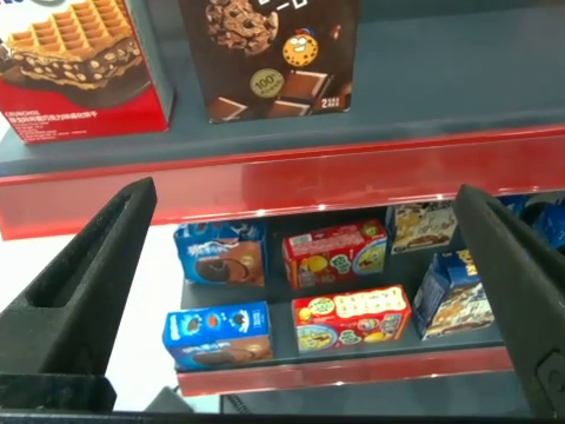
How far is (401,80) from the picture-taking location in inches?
9.68

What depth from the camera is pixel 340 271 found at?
0.55 meters

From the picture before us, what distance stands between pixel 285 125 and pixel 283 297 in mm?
384

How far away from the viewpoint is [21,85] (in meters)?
0.19

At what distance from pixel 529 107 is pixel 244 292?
0.43 meters

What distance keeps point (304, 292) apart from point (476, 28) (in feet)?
1.28

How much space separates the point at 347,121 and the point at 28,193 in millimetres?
180

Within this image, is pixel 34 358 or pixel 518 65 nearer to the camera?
pixel 34 358

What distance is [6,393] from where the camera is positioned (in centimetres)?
6.1

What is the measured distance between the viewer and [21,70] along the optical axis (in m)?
0.18

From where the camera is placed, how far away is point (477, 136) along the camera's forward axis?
0.21m

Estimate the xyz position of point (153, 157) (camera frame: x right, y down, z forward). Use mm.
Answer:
(-71, -30, 210)

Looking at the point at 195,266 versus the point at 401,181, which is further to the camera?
the point at 195,266

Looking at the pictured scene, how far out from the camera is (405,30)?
0.29m

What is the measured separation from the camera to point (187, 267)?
55.1cm

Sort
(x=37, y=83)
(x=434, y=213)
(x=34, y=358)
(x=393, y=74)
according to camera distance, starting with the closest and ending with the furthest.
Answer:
1. (x=34, y=358)
2. (x=37, y=83)
3. (x=393, y=74)
4. (x=434, y=213)

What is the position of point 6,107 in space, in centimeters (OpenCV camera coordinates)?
(-14.5, -5.5, 19.8)

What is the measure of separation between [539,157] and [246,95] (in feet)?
0.56

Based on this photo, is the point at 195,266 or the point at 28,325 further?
the point at 195,266

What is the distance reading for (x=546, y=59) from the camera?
0.860 feet

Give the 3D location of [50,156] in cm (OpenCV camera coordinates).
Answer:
(-12.9, -3.1, 20.9)

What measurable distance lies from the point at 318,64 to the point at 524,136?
123mm

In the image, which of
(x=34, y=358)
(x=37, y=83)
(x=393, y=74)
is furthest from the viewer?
(x=393, y=74)
